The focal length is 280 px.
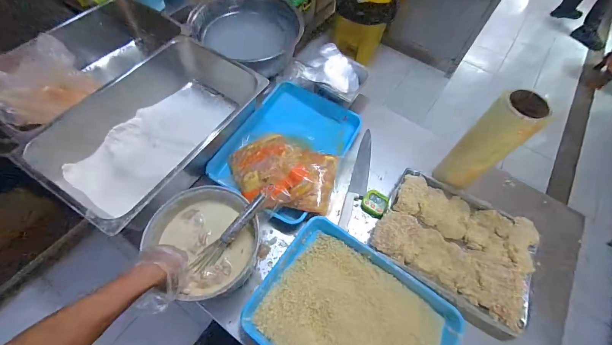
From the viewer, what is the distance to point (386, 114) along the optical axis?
2.237 m

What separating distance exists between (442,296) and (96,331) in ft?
2.128

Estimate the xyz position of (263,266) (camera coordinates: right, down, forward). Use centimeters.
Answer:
(-10.3, 22.9, 67.4)

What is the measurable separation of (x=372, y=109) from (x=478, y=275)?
172.8cm

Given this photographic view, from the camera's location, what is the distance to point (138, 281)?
1.443 ft

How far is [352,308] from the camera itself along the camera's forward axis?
0.623 metres

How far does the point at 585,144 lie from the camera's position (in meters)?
1.946

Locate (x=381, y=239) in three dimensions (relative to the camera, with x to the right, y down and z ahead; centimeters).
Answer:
(18.0, 16.0, 66.0)

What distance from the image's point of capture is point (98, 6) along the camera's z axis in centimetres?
84.4

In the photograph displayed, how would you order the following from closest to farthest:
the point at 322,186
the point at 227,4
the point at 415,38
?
the point at 322,186 → the point at 227,4 → the point at 415,38

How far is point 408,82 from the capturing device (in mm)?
2161

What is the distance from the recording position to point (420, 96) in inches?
87.44

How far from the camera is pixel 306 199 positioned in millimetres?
705

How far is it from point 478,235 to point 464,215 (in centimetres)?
5.8

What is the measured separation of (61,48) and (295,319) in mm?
888

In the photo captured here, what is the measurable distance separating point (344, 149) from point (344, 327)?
0.458 metres

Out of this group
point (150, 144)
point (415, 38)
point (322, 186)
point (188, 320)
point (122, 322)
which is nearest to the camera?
point (122, 322)

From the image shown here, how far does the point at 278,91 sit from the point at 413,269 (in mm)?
627

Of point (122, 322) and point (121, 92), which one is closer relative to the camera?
point (122, 322)

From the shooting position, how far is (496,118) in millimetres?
587

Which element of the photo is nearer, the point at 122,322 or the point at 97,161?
the point at 122,322

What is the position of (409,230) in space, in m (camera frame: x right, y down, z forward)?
(0.252, 0.140, 0.673)

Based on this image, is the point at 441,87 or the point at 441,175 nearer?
the point at 441,175
